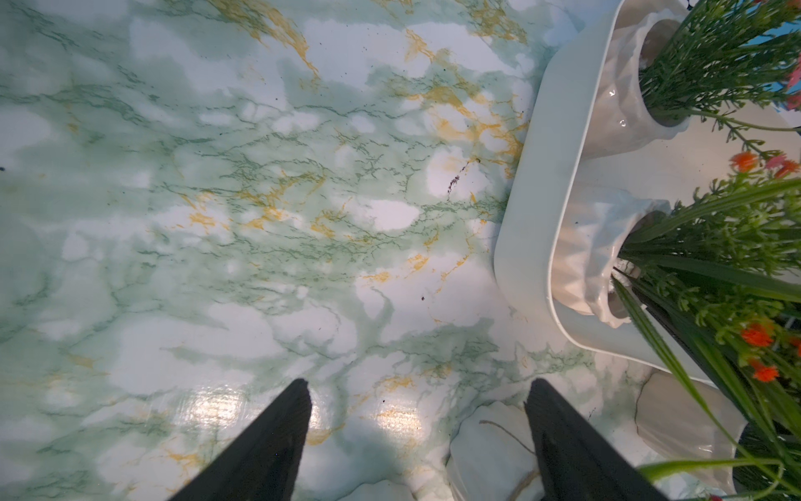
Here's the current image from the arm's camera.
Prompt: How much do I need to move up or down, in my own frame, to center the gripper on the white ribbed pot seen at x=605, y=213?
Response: up 1.4 cm

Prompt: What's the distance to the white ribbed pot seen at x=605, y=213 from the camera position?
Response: about 19.4 cm

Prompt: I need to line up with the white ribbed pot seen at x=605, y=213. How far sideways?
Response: right 13.2 cm

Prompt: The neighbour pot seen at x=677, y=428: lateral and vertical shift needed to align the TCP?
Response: right 28.3 cm / down 22.3 cm

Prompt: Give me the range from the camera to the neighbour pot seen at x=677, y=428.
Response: about 30.1 cm

